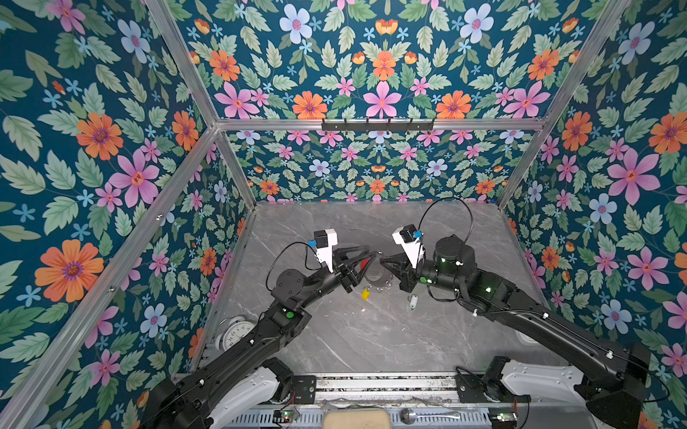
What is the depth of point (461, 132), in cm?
100.1
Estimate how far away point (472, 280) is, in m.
0.53
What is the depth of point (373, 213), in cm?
120.4
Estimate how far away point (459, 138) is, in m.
1.02
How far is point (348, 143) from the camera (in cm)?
103.6
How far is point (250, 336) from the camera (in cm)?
51.3
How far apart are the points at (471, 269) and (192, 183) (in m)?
0.88
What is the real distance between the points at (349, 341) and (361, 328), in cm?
5.9
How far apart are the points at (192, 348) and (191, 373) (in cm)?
52.1
